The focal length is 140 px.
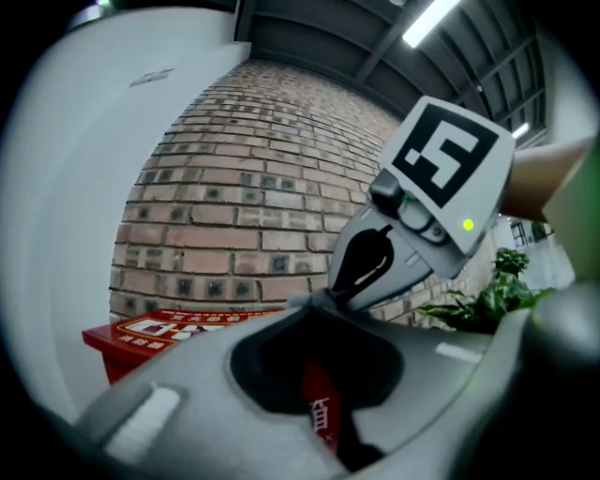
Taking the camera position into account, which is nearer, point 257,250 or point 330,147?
point 257,250

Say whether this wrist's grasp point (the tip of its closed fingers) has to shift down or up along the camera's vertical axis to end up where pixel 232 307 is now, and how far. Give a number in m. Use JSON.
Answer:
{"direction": "down", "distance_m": 0.104}

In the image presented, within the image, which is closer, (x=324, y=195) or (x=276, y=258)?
(x=276, y=258)

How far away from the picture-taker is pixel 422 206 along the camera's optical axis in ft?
0.268

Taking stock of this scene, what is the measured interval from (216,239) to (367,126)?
114.4 centimetres

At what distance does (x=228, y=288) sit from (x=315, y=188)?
0.382m

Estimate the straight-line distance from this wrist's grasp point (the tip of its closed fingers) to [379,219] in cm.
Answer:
9.4

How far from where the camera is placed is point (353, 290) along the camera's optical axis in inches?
5.44

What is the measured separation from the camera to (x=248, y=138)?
42.9 centimetres

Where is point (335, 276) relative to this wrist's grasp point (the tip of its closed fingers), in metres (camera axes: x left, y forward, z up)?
(-0.025, 0.039, 0.012)

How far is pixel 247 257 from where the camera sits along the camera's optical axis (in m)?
0.322

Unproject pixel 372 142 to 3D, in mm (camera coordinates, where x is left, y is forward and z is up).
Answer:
(-410, 718, 580)

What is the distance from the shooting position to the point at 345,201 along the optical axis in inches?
18.85

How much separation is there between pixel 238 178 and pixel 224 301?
33.0 centimetres

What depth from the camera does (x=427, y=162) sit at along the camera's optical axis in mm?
62

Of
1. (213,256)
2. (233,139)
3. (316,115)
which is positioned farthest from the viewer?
(316,115)

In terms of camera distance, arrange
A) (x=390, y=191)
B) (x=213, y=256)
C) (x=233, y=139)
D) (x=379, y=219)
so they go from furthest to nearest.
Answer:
(x=233, y=139), (x=213, y=256), (x=379, y=219), (x=390, y=191)

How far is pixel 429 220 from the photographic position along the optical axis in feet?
0.254

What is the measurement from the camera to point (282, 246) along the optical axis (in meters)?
0.359

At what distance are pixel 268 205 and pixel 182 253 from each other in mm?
251

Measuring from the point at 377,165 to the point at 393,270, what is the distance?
28.97 inches

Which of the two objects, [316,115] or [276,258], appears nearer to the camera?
[276,258]

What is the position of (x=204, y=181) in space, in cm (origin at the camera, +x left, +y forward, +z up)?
(28.3, 33.6, 16.1)

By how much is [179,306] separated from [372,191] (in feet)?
1.339

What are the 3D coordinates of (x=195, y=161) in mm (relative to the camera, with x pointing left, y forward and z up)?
(337, 340, 236)

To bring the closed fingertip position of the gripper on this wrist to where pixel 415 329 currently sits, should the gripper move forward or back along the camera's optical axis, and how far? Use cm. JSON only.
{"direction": "back", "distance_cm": 6.0}

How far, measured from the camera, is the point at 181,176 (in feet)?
1.033
